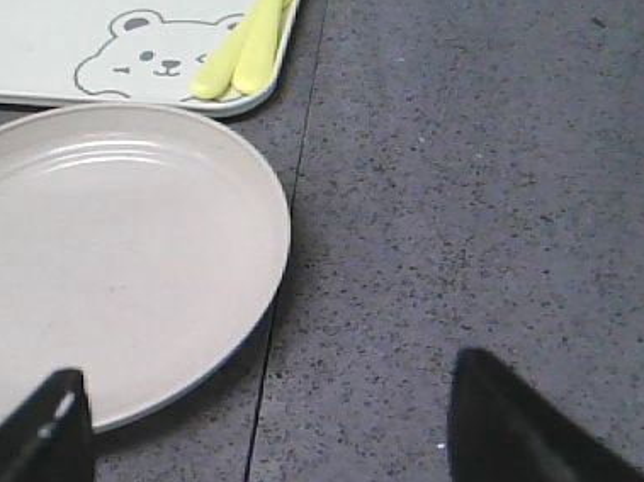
### For the log: distance between the spot at 7,24 and the spot at 578,228?
1) 0.128 metres 2) 0.671 metres 3) 0.386 metres 4) 0.222 metres
3

### From the camera, how far is the spot at 2,184?
1) 0.774 metres 2) 0.429 metres
2

### Judging by depth only, is the spot at 152,392 nearer to the viewer than the spot at 116,51?
1) Yes 2) No
1

### I'm checking: the spot at 7,24 further than 0.3 metres from the camera?
1) No 2) Yes
2

### How far away does the spot at 578,228 sit from the point where this was shot?
1) 0.814 metres 2) 0.392 metres 3) 0.189 metres 4) 0.091 metres
2

### Now find how far the spot at 17,358 is from the spot at 116,51.
1) 0.231 metres 2) 0.464 metres
1

### Estimate the camera's range to the spot at 17,358.
1) 0.190 metres 2) 0.357 metres
2

